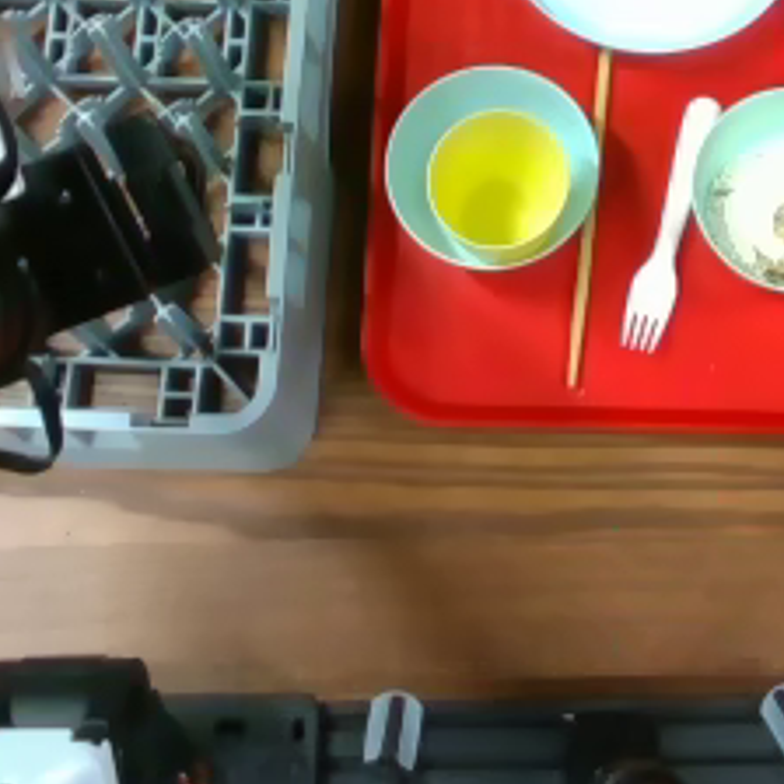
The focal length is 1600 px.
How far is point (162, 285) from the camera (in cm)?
62.5
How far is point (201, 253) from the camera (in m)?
0.624
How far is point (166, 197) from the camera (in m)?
0.620
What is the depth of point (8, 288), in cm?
55.9
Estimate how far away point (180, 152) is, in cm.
66.8
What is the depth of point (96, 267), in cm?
60.8
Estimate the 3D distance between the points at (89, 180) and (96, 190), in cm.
0.5
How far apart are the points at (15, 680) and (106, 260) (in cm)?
21.9
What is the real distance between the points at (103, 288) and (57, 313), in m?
0.019
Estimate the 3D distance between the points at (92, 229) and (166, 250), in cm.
3.2
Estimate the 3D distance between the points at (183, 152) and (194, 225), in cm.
6.2
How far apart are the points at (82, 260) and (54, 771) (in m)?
0.212
